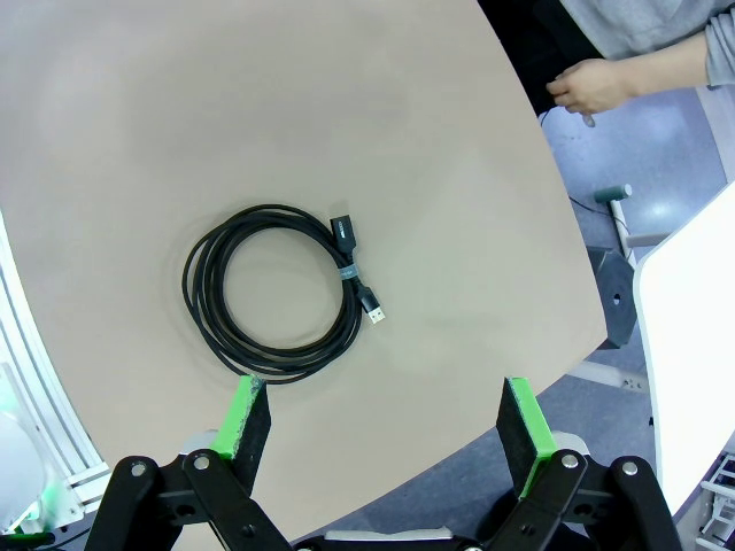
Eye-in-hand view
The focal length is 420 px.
### i need the depth for the spot at (x=671, y=209)
Tell me briefly.
Maybe 1817 mm.

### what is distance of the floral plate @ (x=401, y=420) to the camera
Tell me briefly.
There isn't a floral plate in this view.

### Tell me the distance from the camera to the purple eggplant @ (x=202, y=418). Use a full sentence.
This image doesn't seem to have a purple eggplant in it.

### At which pixel can you see any tabletop, and how far away, in mm?
(x=231, y=115), 357 mm

### Depth to the spot at (x=416, y=234), please. Tell me briefly.
It's about 413 mm away.

